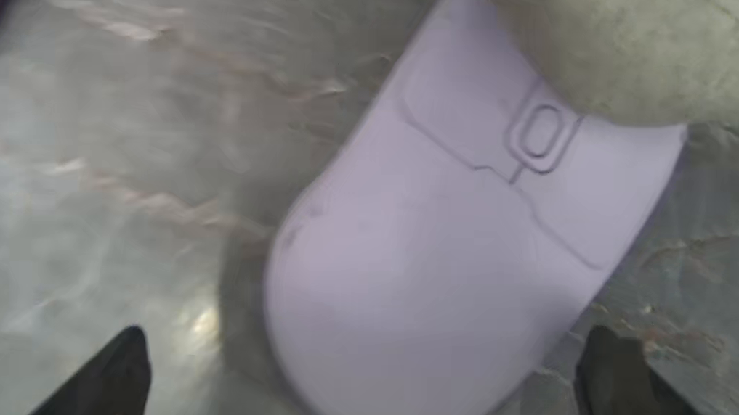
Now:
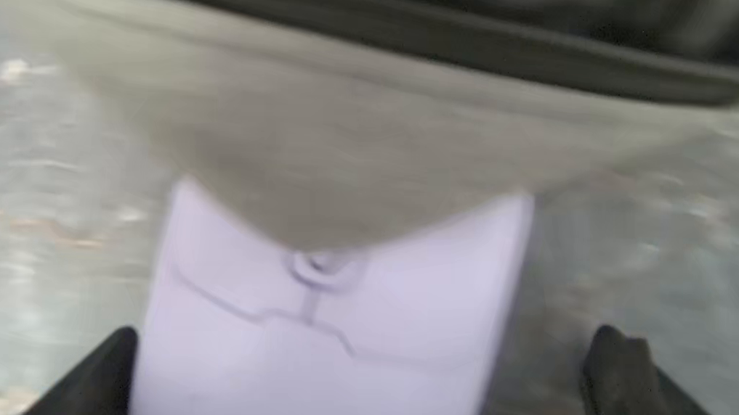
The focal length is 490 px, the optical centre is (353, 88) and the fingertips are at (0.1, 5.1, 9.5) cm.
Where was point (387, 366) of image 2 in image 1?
[556, 246]
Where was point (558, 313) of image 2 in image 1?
[672, 253]
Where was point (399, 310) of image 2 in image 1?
[576, 201]
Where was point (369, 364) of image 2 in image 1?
[541, 234]
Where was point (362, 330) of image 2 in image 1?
[547, 205]
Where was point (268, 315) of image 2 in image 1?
[483, 168]
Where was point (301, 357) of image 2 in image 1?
[491, 210]
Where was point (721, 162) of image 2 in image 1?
out of view
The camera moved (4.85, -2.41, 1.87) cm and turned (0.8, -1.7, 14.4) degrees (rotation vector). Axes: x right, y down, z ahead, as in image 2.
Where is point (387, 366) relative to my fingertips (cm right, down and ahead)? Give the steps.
Match in image 1: (556, 246)
Lens distortion: small
Without the rotation = (556, 246) rotated by (-0.8, 1.7, -14.4) degrees = (609, 197)
Parallax in x = 609 − 387 = 222 px
Pixels from centre = 609 − 353 = 256 px
Depth = (focal length × move right − pixels from centre × move ahead) ÷ parallax = (490 × 4.85 − 256 × 1.87) ÷ 222 = (2376.5 − 478.72) ÷ 222 = 1897.78 ÷ 222 = 8.5 cm
Right of the camera ≈ 0.6 cm
Down from the camera ≈ 4.5 cm
Offset = (right, down, depth) − fingertips = (0.6, 4.5, 8.5) − (0.1, 5.1, 9.5) = (0.5, -0.6, -1.0) cm
Between the fingers? yes
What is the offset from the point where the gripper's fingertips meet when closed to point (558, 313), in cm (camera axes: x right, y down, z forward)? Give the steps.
Match in image 1: (672, 253)
Lens distortion: small
Without the rotation = (672, 253) rotated by (-0.8, 1.7, -14.4) degrees = (727, 176)
Parallax in x = 727 − 558 = 169 px
Pixels from centre = 727 − 353 = 374 px
Depth = (focal length × move right − pixels from centre × move ahead) ÷ parallax = (490 × 4.85 − 374 × 1.87) ÷ 169 = (2376.5 − 699.38) ÷ 169 = 1677.12 ÷ 169 = 9.9 cm
Right of the camera ≈ 4.2 cm
Down from the camera ≈ 4.3 cm
Offset = (right, down, depth) − fingertips = (4.2, 4.3, 9.9) − (0.1, 5.1, 9.5) = (4.1, -0.8, 0.4) cm
Between the fingers? maybe
